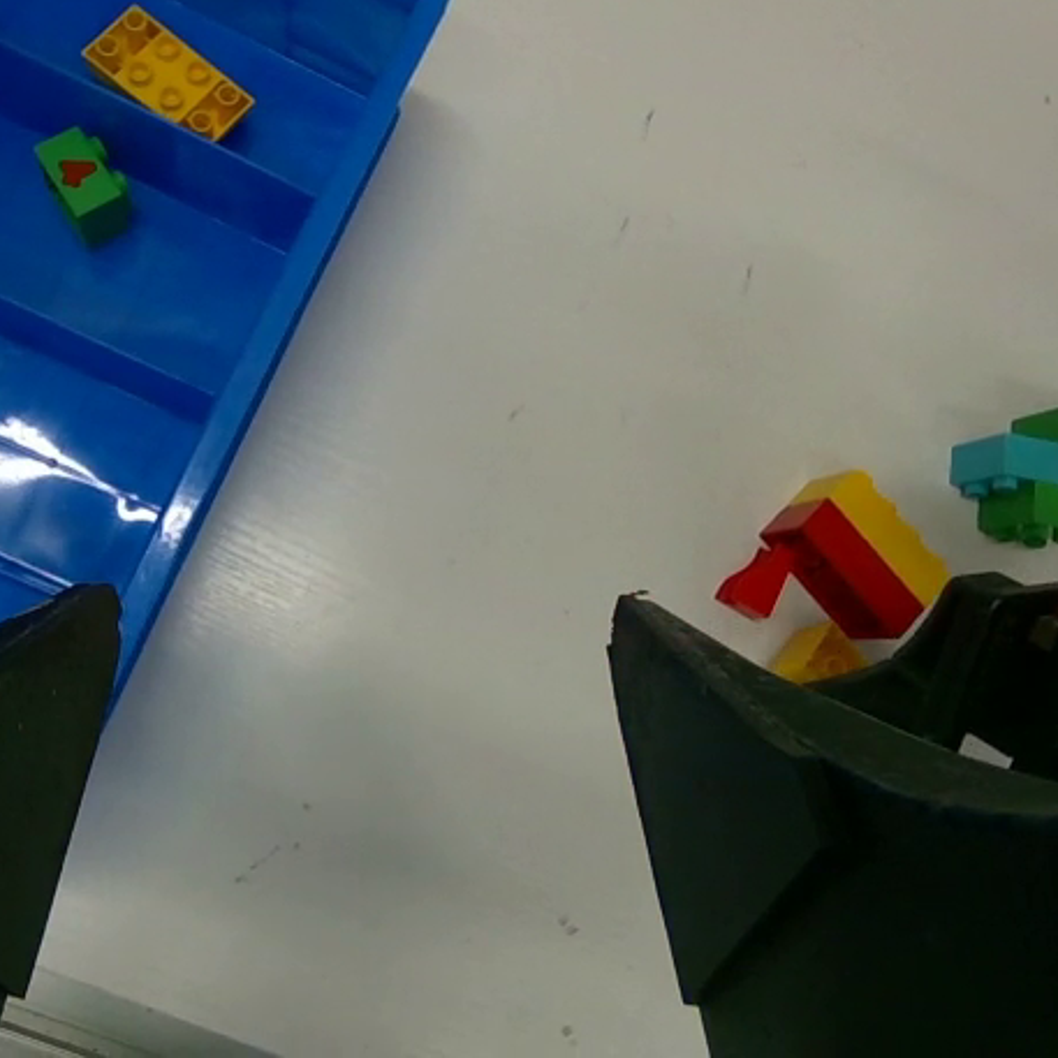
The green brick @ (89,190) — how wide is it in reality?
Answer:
~0.022 m
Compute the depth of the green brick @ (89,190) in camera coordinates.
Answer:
~0.335 m
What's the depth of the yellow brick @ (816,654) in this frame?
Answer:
~0.383 m
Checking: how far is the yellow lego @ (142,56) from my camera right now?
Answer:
~0.361 m
